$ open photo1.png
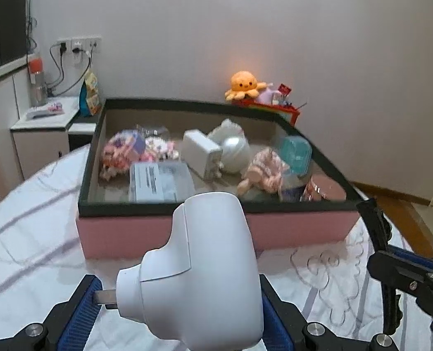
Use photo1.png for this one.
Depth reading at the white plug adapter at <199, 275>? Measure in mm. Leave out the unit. 74
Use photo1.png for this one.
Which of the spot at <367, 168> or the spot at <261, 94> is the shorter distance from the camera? spot at <261, 94>
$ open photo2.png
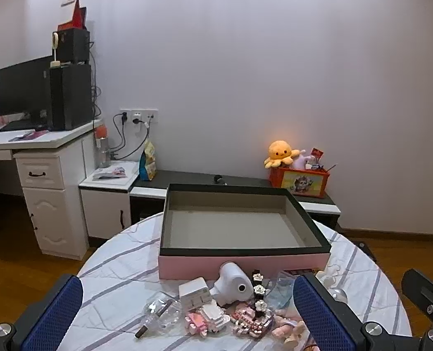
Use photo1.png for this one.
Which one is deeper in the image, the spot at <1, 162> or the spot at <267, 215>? spot at <1, 162>
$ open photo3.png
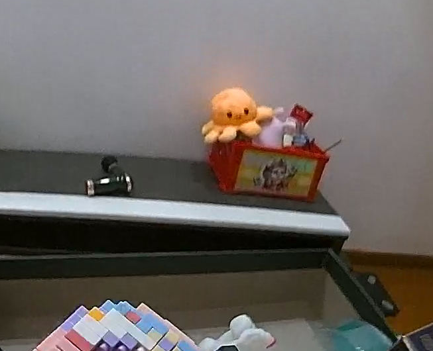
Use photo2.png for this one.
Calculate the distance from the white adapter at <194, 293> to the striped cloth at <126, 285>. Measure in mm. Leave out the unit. 112
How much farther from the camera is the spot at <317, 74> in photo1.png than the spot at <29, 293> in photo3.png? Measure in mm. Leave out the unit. 1159
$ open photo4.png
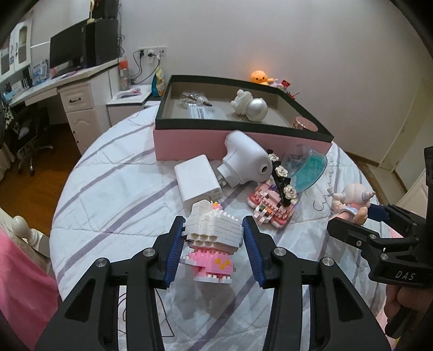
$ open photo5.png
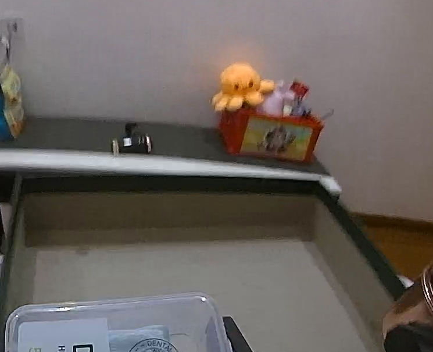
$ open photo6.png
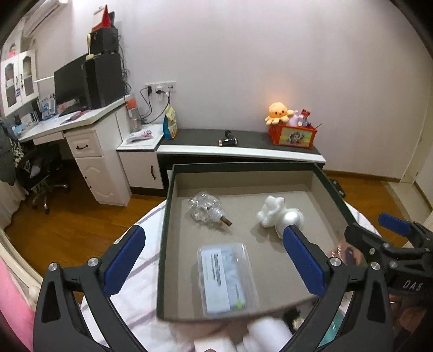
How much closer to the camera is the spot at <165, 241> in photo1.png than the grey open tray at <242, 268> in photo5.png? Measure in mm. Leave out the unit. 109
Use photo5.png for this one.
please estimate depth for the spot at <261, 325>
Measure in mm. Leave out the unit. 251
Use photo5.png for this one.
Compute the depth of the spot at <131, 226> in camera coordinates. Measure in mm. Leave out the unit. 290
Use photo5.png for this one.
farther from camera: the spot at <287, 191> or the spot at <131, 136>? spot at <131, 136>
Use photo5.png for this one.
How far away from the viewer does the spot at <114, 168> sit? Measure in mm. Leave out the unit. 982
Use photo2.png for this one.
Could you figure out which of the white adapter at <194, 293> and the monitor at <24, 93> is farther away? monitor
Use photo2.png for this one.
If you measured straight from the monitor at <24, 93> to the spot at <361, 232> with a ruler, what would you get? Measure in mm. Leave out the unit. 2681
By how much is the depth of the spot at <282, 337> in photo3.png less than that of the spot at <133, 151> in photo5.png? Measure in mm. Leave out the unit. 758
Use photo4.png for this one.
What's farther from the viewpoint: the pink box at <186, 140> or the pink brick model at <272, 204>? pink box
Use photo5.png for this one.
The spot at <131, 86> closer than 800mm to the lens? No.
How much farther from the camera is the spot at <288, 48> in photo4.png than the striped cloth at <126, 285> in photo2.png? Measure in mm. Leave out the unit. 635
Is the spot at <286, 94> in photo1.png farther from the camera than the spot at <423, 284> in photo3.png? No.
